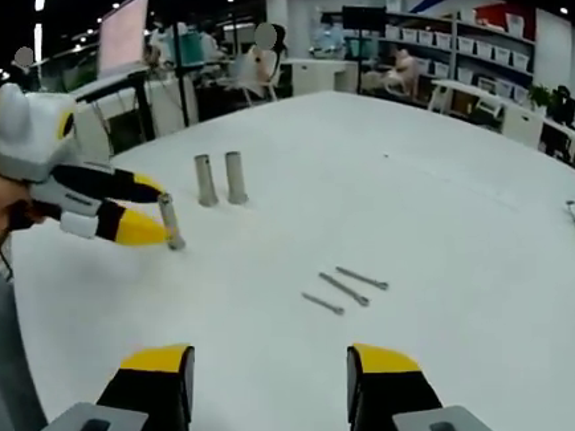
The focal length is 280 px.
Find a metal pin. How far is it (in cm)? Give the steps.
Pixel: (237, 198)
Edges: (234, 151), (238, 203)
Size in the image = √((238 - 234)² + (203 - 151)²) = 52 px
Actual size ≈ 6.7 cm
Depth = focal length · actual size / size in the image = 280 · 6.7 / 52 = 36.1 cm
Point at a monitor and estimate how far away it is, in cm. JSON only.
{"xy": [122, 27], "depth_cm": 59.8}
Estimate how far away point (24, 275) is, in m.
0.256
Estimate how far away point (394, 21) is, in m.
3.819
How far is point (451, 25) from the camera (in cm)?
305.8
